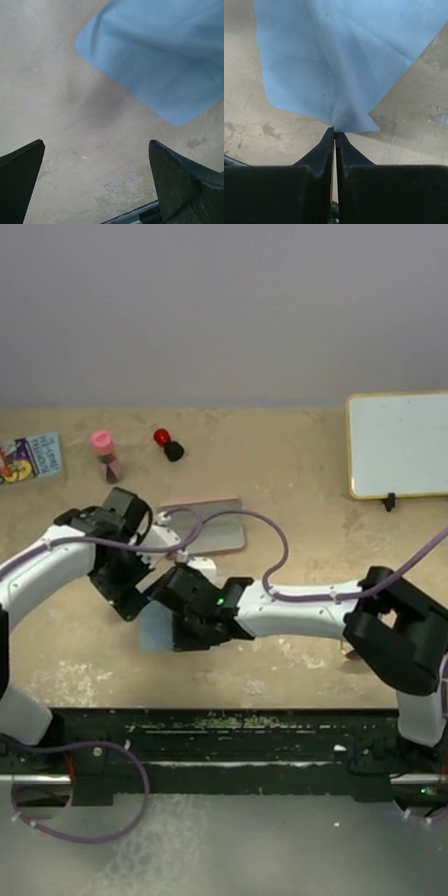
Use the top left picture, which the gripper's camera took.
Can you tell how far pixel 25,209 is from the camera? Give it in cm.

Around 11.2cm

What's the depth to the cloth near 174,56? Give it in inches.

Around 6.0in

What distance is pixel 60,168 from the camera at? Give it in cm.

Around 24.9cm

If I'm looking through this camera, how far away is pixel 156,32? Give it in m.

Around 0.142m

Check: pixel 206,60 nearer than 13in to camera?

Yes

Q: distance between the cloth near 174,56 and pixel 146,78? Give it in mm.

Around 29mm

